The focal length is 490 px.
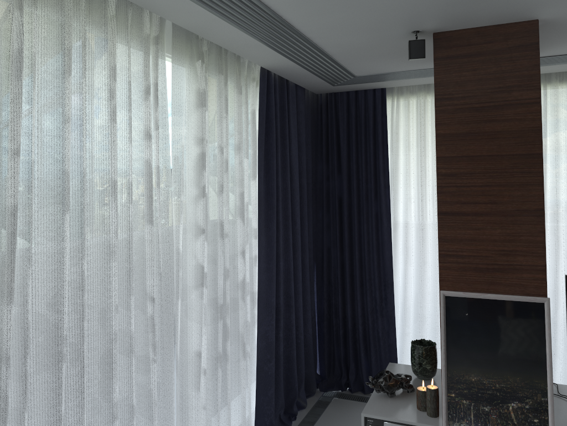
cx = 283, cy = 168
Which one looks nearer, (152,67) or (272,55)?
(152,67)

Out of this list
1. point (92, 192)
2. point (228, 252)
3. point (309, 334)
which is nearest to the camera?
point (92, 192)

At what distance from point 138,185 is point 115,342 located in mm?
660

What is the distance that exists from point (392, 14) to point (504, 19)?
577mm

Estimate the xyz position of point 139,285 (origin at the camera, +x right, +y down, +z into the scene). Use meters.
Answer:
(-0.64, 0.52, 2.18)

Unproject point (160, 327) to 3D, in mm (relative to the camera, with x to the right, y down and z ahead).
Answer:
(-574, 740, 2291)

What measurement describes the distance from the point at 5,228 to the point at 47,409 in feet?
2.21

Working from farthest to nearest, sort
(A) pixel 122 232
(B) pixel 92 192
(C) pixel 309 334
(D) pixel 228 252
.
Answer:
(C) pixel 309 334
(D) pixel 228 252
(A) pixel 122 232
(B) pixel 92 192

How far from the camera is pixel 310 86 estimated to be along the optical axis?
397 centimetres

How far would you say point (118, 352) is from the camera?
2.08 metres

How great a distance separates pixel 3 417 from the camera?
58.9 inches

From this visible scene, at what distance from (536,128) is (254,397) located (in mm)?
2373

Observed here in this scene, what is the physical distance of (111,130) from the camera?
197 centimetres

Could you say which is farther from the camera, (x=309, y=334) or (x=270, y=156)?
(x=309, y=334)

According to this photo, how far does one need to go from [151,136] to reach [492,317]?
1.87m

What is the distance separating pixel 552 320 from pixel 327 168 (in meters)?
2.08

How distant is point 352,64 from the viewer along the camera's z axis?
3235 millimetres

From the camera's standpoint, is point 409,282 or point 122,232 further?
point 409,282

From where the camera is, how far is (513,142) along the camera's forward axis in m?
2.42

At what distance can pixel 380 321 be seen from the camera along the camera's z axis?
13.3 ft

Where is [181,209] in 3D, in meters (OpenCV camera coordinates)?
(-0.51, 0.20, 2.47)

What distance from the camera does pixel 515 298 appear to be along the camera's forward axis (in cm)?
239

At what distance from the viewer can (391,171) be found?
4.09m
